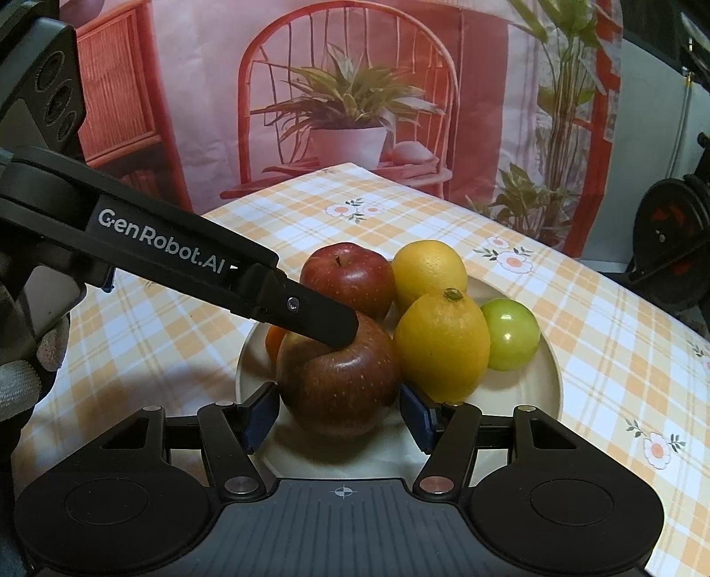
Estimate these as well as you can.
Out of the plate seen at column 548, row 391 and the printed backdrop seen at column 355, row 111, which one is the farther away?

The printed backdrop

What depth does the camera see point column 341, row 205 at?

Around 40.9 centimetres

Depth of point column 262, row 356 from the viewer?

Around 20.5 centimetres

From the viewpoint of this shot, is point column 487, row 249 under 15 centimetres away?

No

